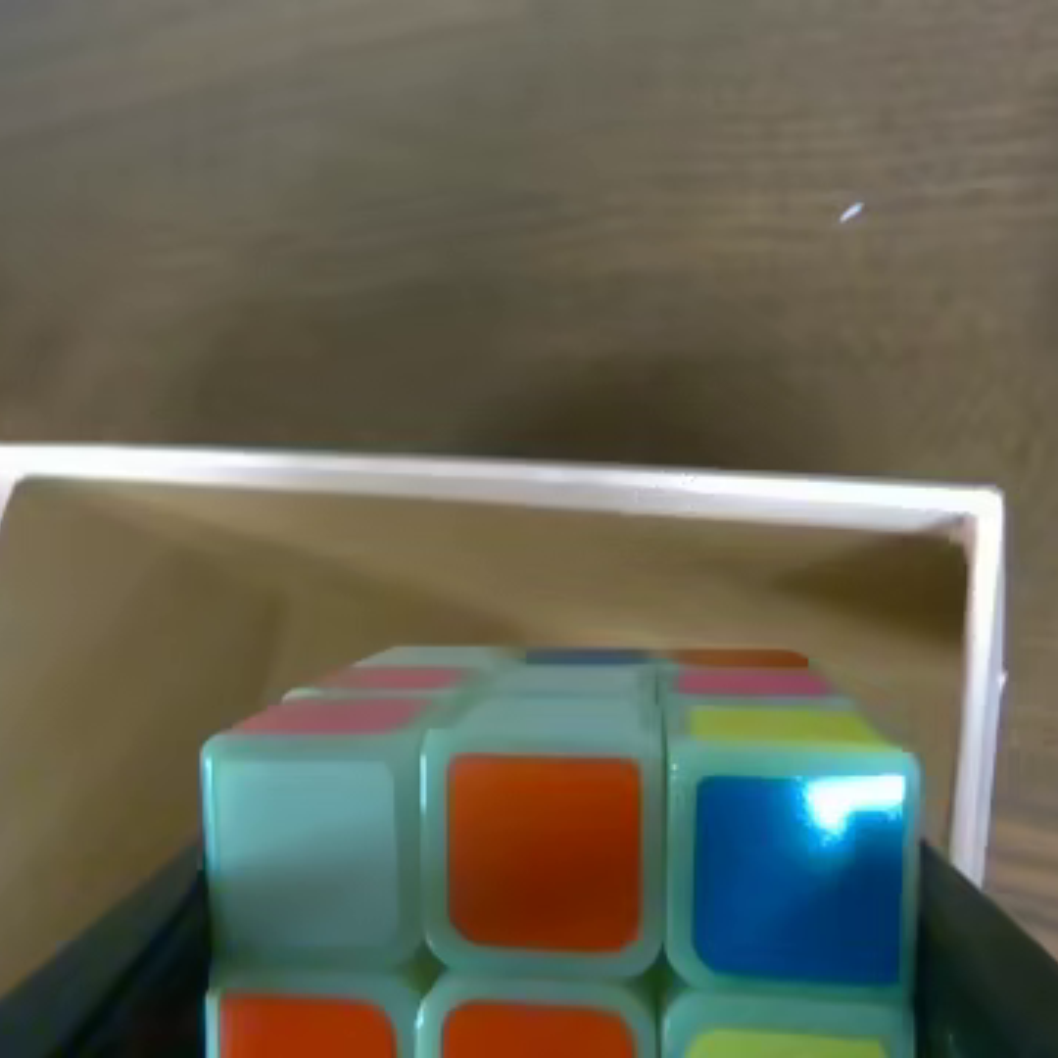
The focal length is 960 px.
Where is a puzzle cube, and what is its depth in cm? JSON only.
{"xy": [489, 1015], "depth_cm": 7.4}
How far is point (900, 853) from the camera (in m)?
0.07
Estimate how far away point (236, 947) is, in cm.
7.6
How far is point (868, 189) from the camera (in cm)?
24.1
